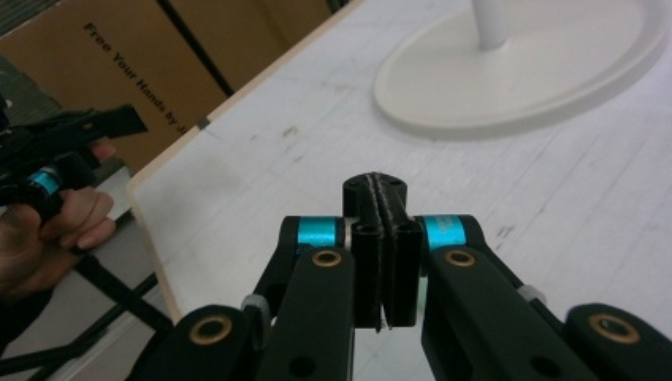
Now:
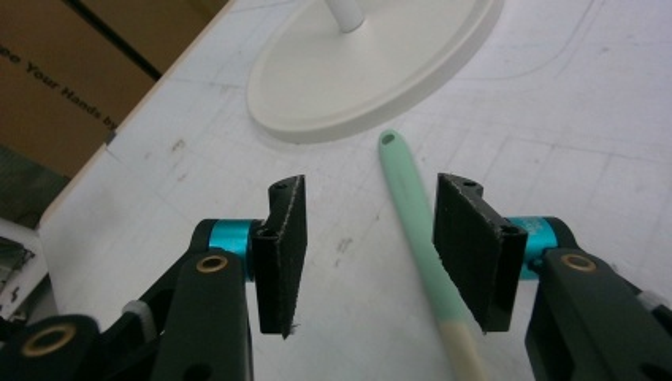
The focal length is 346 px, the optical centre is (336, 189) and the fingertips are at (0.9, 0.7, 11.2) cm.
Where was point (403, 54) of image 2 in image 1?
[558, 73]
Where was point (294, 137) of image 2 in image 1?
[430, 133]
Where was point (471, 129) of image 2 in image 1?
[647, 143]
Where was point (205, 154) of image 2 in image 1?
[323, 141]
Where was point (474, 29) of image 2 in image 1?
[642, 58]
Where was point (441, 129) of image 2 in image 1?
[609, 140]
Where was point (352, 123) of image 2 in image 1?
[498, 127]
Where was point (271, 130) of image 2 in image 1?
[404, 125]
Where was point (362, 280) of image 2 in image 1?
[531, 263]
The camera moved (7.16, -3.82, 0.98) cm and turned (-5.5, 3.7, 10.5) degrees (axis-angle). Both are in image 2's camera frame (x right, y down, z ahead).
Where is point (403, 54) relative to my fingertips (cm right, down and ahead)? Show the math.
In image 1: (558, 73)
Lens distortion: small
Corrected for the turn = (558, 73) rotated by (5.5, -3.7, -10.5) degrees = (509, 3)
Shift in x = 509 - 403 = 106 px
Pixels from centre = 509 - 336 = 173 px
Depth = (focal length × move right - pixels from centre × move ahead) / shift = (346 × 7.16 - 173 × 0.98) / 106 = (2477.36 - 169.54) / 106 = 2307.82 / 106 = 21.8 cm
Right of the camera = (x - centre x) × depth / focal length = (403 - 336) × 21.8 / 346 = 4.2 cm
Down from the camera = (y - centre y) × depth / focal length = (54 - 189) × 21.8 / 346 = -8.5 cm
From the fingertips = (right, down, depth) - fingertips = (4.2, -8.5, 21.8) - (0.9, 0.7, 11.2) = (3.3, -9.2, 10.6) cm
Is that point where the fingertips would close? no
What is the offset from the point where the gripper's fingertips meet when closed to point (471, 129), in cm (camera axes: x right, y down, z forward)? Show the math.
In image 1: (647, 143)
Lens distortion: small
Corrected for the turn = (647, 143) rotated by (5.5, -3.7, -10.5) degrees = (600, 59)
Shift in x = 600 - 471 = 129 px
Pixels from centre = 600 - 336 = 264 px
Depth = (focal length × move right - pixels from centre × move ahead) / shift = (346 × 7.16 - 264 × 0.98) / 129 = (2477.36 - 258.72) / 129 = 2218.64 / 129 = 17.2 cm
Right of the camera = (x - centre x) × depth / focal length = (471 - 336) × 17.2 / 346 = 6.7 cm
Down from the camera = (y - centre y) × depth / focal length = (129 - 189) × 17.2 / 346 = -3.0 cm
From the fingertips = (right, down, depth) - fingertips = (6.7, -3.0, 17.2) - (0.9, 0.7, 11.2) = (5.8, -3.7, 6.0) cm
Is that point where the fingertips would close? no
